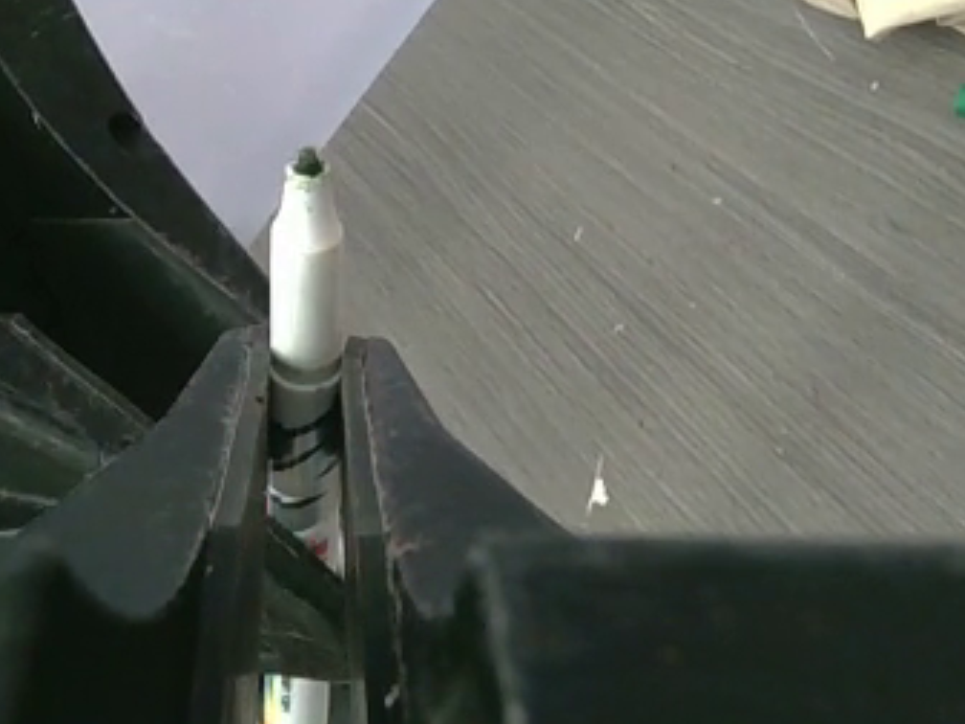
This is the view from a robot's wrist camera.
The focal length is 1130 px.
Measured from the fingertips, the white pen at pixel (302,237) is 3.0 cm away.
